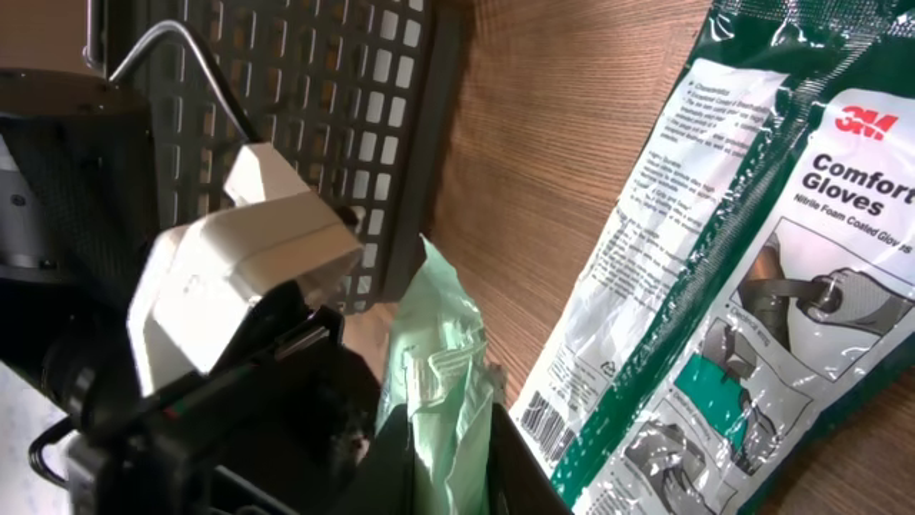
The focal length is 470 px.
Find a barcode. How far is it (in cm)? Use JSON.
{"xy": [545, 427], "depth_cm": 27.4}
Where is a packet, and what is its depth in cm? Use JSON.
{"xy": [732, 335], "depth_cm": 18.9}
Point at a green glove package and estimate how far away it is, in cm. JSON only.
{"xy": [436, 379], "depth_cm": 8.6}
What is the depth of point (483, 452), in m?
0.08
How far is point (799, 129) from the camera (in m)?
0.17
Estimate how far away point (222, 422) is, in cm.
13.2
